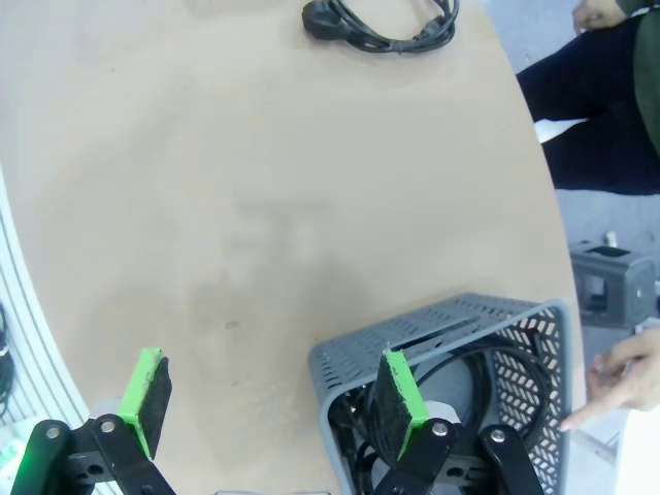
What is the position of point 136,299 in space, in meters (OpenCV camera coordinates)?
(-0.185, 0.042, 0.324)

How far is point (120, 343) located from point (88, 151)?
192mm

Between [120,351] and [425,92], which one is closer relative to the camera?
[120,351]

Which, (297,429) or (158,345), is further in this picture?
(297,429)

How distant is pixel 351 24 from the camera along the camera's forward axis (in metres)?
0.318

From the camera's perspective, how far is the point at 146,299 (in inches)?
12.84

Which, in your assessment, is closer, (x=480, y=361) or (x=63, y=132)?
(x=63, y=132)

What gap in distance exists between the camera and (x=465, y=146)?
1.246 feet

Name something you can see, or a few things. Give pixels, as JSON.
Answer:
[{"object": "cable", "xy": [384, 23]}]

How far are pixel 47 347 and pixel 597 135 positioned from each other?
96.9cm

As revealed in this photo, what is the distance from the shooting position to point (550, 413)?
310 mm

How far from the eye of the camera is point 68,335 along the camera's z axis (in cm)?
31.1

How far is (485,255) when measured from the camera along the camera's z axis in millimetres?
393

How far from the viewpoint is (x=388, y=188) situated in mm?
365

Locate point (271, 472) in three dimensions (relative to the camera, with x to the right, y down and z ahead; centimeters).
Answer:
(-6.4, 23.7, 36.0)

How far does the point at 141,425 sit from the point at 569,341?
12.73 inches

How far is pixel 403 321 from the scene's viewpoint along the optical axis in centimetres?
35.4

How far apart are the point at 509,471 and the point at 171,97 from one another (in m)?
0.375
